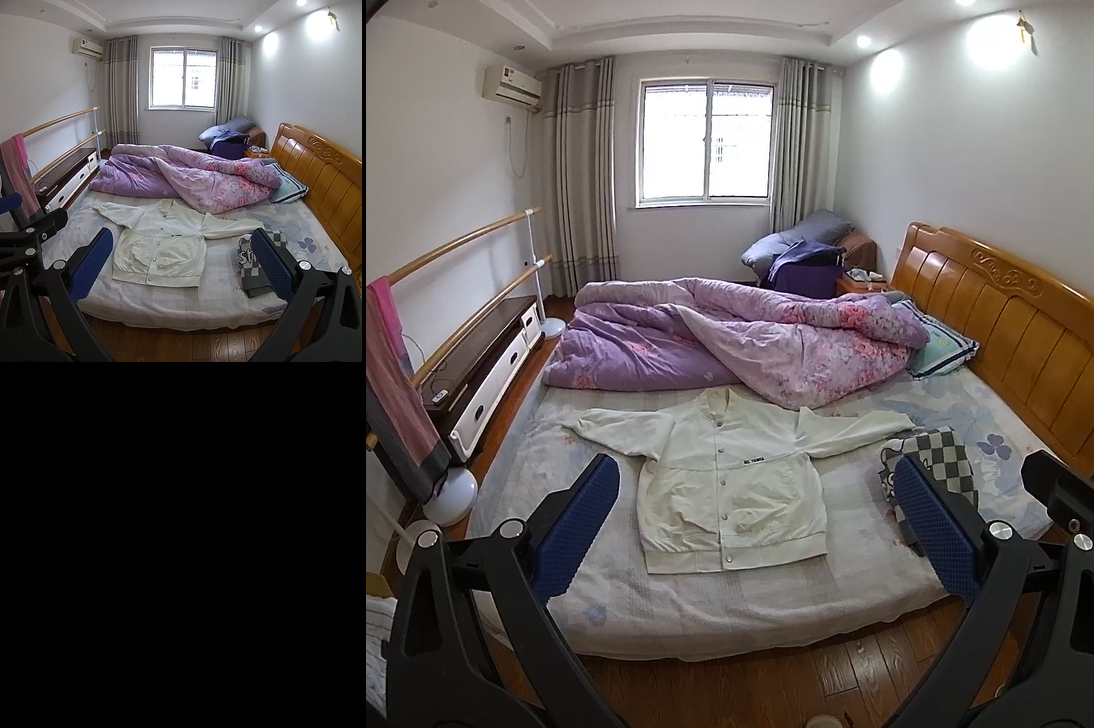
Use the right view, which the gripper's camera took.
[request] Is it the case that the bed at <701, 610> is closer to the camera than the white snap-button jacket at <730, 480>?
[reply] Yes.
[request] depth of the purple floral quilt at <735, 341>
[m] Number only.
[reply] 1.40
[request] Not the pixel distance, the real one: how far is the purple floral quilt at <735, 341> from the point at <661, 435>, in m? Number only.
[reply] 0.50
